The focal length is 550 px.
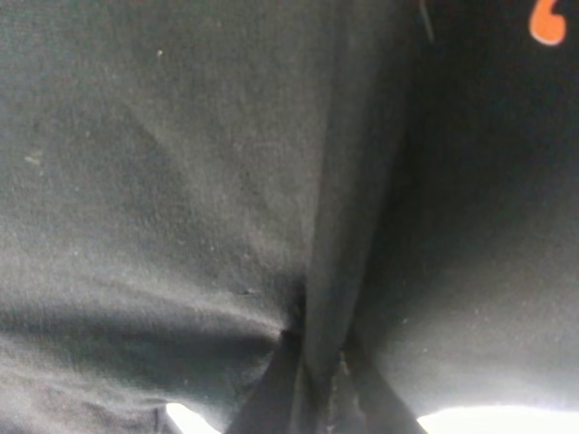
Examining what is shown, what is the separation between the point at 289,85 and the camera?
4.61 inches

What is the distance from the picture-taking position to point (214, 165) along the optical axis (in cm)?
12.6

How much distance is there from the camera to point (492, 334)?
5.59 inches

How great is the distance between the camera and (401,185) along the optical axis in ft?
0.40

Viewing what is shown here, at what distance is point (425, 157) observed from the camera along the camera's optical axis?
11.8 cm

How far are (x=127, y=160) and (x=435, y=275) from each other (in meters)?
0.08

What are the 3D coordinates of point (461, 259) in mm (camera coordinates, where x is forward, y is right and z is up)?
(131, 41, -11)

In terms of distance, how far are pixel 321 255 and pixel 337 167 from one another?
0.02 meters

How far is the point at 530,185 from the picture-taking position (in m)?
0.12

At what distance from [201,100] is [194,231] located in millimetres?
32

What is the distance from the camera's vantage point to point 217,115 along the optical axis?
0.12 m

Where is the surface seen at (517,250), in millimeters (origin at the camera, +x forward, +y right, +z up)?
(130, 54, -8)

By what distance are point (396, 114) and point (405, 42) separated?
1.4 cm

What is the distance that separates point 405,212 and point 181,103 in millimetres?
56

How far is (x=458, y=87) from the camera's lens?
0.360ft

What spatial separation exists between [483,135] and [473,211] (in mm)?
18

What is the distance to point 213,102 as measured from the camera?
120 millimetres

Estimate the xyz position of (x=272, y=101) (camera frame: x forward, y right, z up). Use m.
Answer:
(0.120, -0.003, 0.024)
